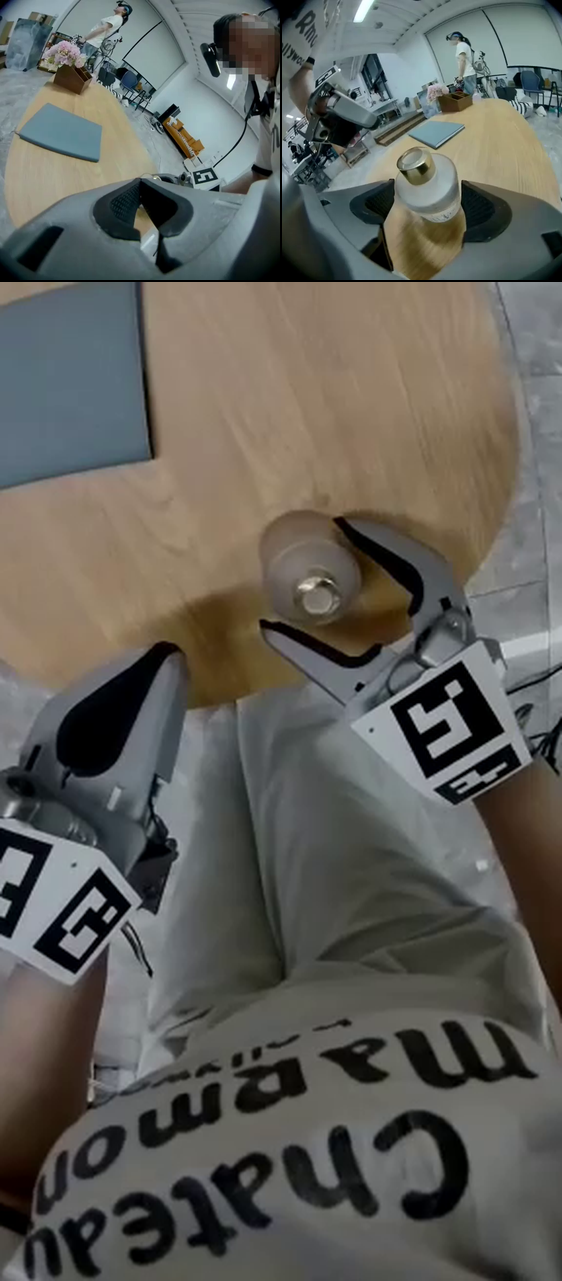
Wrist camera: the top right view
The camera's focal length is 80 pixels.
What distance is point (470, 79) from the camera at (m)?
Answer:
0.991 m.
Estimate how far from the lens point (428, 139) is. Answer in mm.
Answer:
274 mm.
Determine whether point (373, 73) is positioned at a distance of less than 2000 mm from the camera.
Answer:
No.
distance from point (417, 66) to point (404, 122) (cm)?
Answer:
192.8 cm.
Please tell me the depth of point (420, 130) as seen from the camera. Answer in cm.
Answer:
37.0 cm.
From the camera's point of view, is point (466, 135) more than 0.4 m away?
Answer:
No.
